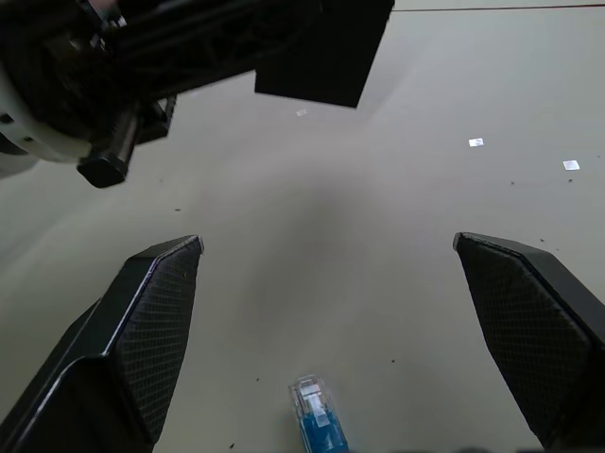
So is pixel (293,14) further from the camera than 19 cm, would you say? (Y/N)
N
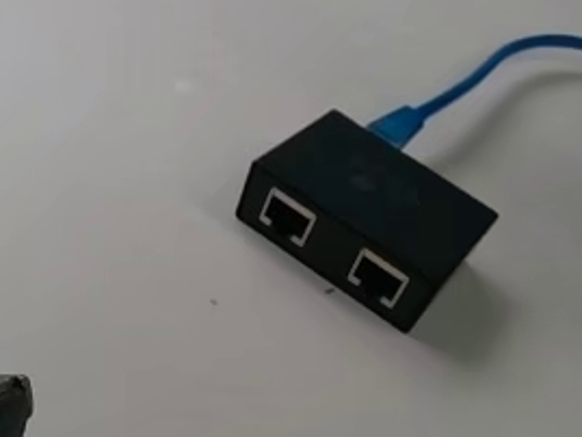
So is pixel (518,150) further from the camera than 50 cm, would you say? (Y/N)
N
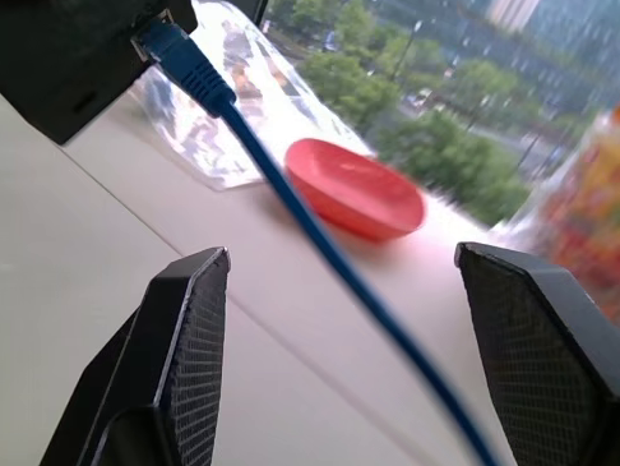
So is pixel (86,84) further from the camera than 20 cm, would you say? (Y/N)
N
